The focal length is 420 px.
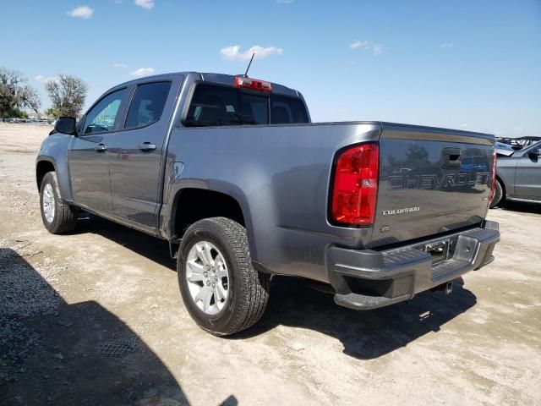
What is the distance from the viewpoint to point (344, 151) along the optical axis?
222 centimetres

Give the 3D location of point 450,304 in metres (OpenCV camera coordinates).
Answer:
(1.66, 0.94, 3.84)

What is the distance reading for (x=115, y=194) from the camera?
4109 millimetres

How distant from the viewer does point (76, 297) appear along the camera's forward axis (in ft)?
11.7

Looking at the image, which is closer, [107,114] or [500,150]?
[107,114]

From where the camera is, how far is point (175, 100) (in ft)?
11.5

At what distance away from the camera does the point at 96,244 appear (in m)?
5.11

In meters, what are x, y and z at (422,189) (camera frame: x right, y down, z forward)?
(0.92, -0.08, 2.53)

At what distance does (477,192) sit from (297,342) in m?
1.74

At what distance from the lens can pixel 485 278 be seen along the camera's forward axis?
461 cm

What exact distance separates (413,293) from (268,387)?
1.01 metres

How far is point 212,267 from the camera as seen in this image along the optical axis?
9.95 feet

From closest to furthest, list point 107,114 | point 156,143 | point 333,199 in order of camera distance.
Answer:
1. point 333,199
2. point 156,143
3. point 107,114

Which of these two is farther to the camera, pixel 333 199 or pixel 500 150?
pixel 500 150

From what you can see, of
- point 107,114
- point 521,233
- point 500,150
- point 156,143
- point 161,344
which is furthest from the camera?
point 500,150

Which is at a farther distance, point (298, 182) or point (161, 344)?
point (161, 344)

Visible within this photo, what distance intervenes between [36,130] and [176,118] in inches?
1792

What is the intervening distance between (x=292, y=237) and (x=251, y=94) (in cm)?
204

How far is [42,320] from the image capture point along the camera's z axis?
310cm

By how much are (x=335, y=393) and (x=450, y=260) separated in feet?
4.14

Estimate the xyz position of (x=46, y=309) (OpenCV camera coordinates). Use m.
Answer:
(-1.77, 0.84, 3.29)

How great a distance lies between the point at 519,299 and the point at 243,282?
116 inches

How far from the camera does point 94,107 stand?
481cm
